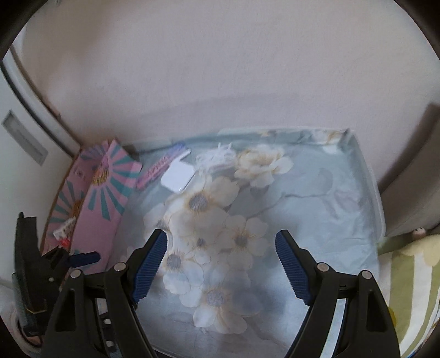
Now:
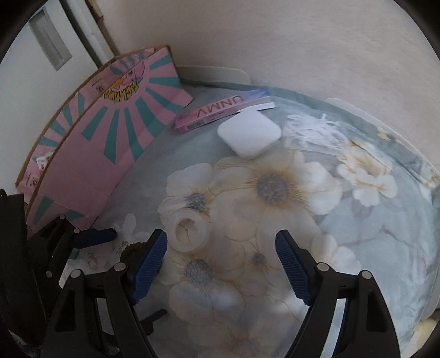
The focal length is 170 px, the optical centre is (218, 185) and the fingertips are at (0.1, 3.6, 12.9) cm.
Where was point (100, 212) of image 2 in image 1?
[110, 253]
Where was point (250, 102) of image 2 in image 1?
[174, 156]
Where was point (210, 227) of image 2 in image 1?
[171, 235]
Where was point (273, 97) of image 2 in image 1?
[187, 146]
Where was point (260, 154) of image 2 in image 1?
[187, 187]
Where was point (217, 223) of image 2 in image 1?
[174, 231]
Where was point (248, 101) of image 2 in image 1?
[173, 156]
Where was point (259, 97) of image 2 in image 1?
[178, 150]
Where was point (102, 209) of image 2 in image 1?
[111, 250]
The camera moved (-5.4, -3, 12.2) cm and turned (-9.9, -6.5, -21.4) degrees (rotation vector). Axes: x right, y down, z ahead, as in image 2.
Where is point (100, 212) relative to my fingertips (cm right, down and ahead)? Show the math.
Same point in image 1: (110, 253)
Lens distortion: too large to triangulate
Depth ≈ 18.8 cm
Right of the camera ≈ -16.2 cm
Down from the camera ≈ 3.8 cm
From the fingertips = (right, down, depth) - fingertips = (-16.2, 3.8, 18.8) - (0.1, 3.6, 12.9) = (-16.3, 0.2, 5.9) cm
Would the fingertips close on that exact spot? no
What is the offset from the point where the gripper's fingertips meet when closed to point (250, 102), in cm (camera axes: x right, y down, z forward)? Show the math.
Same point in image 1: (174, 156)
Lens distortion: too large to triangulate
Depth ≈ 19.3 cm
Right of the camera ≈ 4.0 cm
Down from the camera ≈ -10.4 cm
From the fingertips = (right, down, depth) - fingertips = (4.0, -10.4, 19.3) - (0.1, 3.6, 12.9) = (3.9, -14.0, 6.4) cm
Would the fingertips close on that exact spot? no
